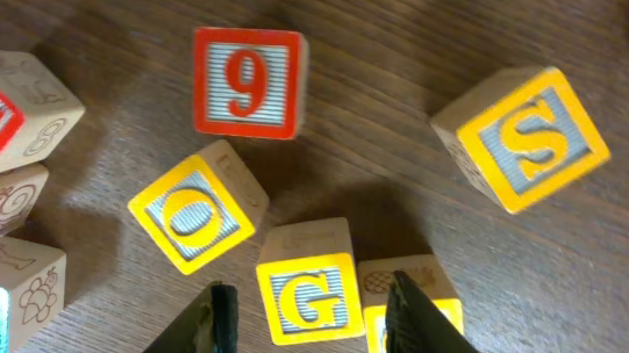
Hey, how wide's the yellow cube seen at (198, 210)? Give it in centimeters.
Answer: Approx. 3.9cm
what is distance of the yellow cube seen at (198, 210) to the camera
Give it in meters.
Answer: Approx. 0.117m
